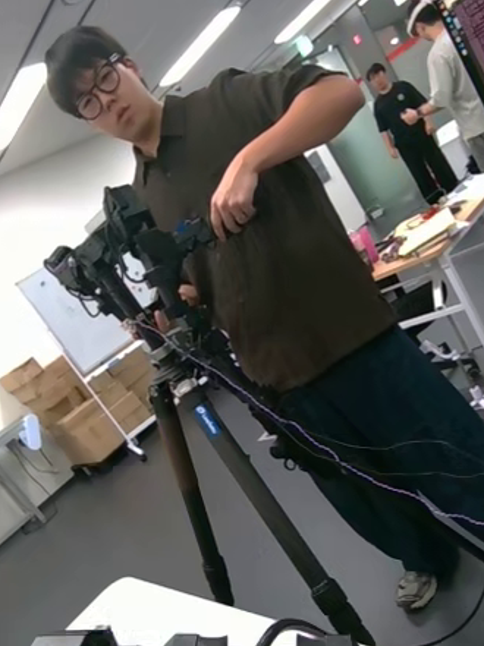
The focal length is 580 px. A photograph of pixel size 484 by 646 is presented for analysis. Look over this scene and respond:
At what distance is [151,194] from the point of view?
1294mm

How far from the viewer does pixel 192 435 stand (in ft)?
14.511

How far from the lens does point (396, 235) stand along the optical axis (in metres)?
2.530

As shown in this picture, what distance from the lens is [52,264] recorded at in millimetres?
1100

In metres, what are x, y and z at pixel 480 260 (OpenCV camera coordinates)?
(1.725, -0.454, 4.143)

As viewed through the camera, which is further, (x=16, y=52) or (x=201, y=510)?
(x=16, y=52)

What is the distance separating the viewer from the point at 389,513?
151.3 centimetres

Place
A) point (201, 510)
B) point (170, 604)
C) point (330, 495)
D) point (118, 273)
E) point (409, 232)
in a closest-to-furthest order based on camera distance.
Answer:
1. point (170, 604)
2. point (118, 273)
3. point (201, 510)
4. point (330, 495)
5. point (409, 232)

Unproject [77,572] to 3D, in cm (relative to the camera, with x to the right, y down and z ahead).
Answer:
(-98.0, 148.0, 333.6)

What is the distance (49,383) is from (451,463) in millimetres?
4377

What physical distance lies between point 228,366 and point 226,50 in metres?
5.373

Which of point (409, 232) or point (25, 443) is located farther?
point (25, 443)

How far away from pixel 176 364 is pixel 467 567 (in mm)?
1139

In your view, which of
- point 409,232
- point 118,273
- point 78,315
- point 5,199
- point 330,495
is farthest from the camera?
point 5,199

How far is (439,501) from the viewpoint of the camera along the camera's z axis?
1.244 meters

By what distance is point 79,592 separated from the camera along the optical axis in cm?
304.6

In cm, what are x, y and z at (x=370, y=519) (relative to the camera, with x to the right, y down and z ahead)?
(35.2, 54.1, 153.0)

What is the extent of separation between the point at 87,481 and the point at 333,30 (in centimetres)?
480.1

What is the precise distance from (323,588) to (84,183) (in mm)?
5627

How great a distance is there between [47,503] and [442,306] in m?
4.229

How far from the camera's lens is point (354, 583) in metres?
1.836

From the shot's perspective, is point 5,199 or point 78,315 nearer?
point 78,315

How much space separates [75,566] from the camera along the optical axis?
3.450 metres
